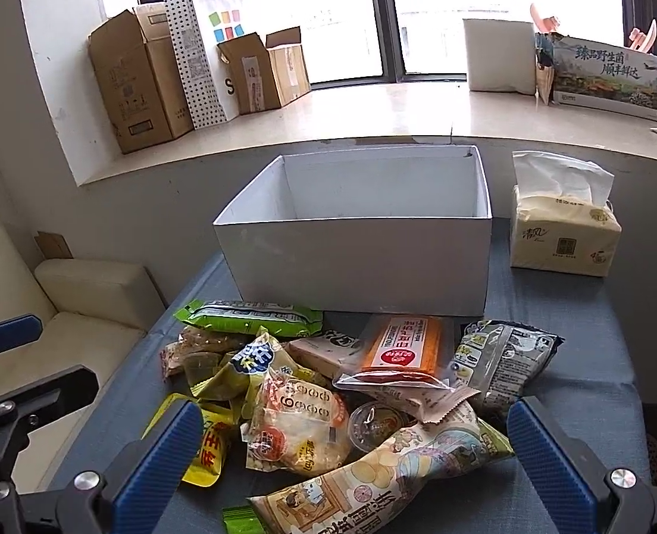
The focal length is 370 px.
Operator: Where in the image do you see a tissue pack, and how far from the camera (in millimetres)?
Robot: <562, 230>, 356 mm
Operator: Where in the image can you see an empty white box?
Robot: <359, 254>
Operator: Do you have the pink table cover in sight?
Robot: no
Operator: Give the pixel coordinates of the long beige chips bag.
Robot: <365, 492>
